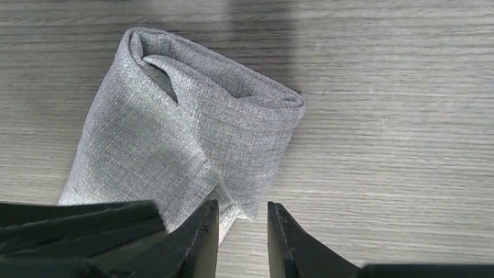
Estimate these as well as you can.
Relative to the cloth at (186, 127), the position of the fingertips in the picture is lower.
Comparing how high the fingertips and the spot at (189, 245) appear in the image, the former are higher.
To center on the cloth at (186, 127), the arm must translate left.
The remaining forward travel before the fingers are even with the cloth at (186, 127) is 25 millimetres.
